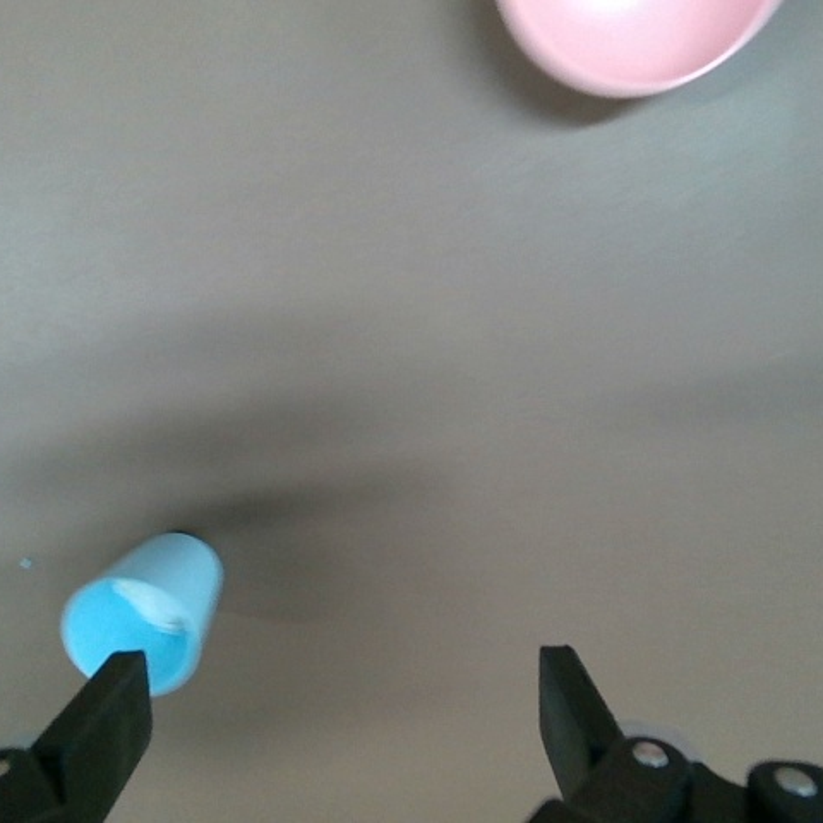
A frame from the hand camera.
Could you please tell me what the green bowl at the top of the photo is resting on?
The bowl is pink, not green; it's on a plain grey surface
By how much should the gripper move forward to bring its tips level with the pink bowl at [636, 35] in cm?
20.0 centimeters
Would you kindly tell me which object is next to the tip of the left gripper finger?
The light blue cup-like object is next to the tip of the left gripper finger.
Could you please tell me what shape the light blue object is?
Roughly cylindrical, like a cup
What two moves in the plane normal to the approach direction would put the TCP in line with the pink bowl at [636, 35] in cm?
13.8 centimeters to the right, 23.2 centimeters up
